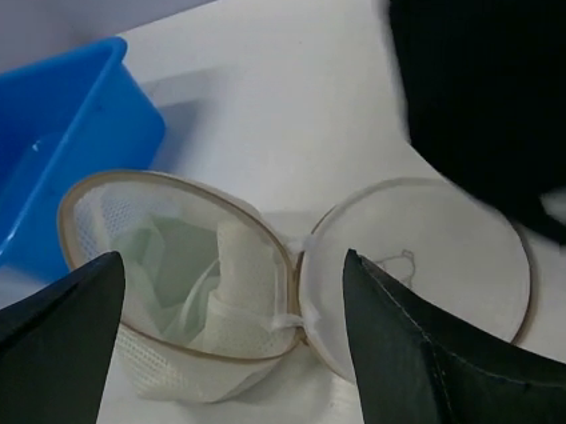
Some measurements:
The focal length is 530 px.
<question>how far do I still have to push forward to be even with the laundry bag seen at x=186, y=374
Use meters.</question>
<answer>0.058 meters.</answer>
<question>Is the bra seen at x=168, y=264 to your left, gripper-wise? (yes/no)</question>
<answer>Yes.</answer>
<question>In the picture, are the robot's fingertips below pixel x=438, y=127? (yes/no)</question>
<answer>Yes.</answer>
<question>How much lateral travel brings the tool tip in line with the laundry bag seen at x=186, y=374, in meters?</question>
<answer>Left 0.039 meters.</answer>
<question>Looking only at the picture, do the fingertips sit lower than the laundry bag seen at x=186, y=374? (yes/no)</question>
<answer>No.</answer>
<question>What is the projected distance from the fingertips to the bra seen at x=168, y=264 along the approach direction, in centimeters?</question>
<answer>16.7 centimeters.</answer>
